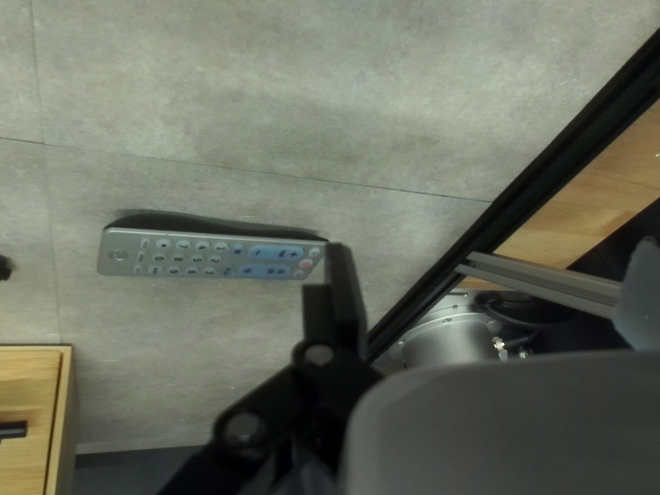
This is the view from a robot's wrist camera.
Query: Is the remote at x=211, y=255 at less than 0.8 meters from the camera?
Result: yes
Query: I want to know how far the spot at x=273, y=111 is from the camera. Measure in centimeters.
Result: Seen from the camera, the spot at x=273, y=111 lies at a depth of 26.7 centimeters.
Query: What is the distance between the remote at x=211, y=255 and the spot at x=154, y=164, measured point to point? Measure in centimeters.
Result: Taking depth into account, the remote at x=211, y=255 and the spot at x=154, y=164 are 7.0 centimeters apart.
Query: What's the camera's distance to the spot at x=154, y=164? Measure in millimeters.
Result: In this image, the depth of the spot at x=154, y=164 is roughly 281 millimeters.
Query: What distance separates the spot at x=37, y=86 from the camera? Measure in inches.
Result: From the viewpoint of this photo, the spot at x=37, y=86 is 9.0 inches away.
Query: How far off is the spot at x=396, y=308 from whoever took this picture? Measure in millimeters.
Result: Looking through the camera, the spot at x=396, y=308 is about 498 millimeters away.
